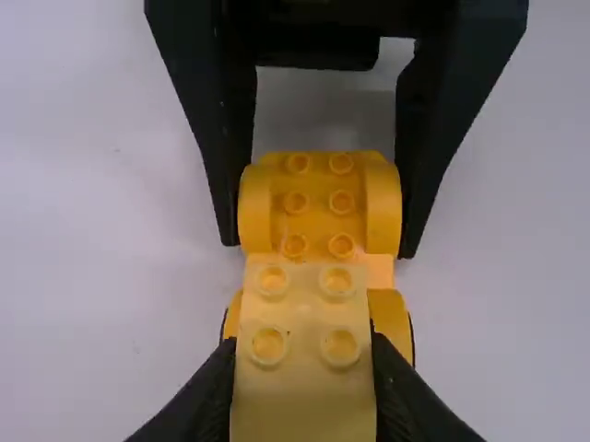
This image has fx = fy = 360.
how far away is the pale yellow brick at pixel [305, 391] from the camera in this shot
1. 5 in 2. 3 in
2. 3 in
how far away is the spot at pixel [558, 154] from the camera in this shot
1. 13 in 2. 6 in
2. 6 in
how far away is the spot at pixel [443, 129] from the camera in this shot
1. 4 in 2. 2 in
1. 4 in
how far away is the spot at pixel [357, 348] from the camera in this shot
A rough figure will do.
3 in
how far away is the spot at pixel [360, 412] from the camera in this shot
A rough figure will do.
3 in
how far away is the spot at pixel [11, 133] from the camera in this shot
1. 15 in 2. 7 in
2. 7 in
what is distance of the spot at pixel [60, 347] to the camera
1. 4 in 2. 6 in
2. 6 in
